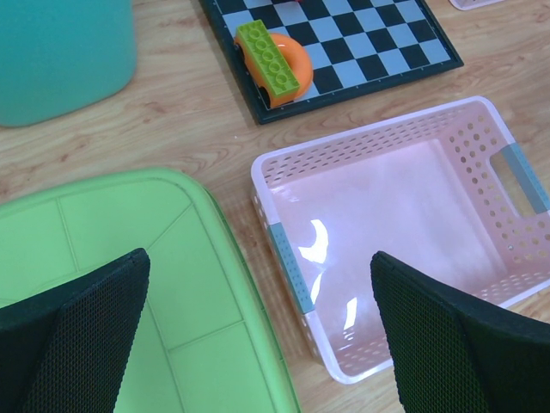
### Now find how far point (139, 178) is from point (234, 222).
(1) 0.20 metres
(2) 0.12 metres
2

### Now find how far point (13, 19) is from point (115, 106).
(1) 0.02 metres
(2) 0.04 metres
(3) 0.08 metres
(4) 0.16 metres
4

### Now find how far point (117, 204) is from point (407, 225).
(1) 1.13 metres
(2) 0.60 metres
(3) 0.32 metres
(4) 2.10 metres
3

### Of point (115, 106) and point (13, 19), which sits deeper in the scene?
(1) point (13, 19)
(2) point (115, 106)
2

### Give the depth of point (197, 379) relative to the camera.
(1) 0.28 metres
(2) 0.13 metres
1

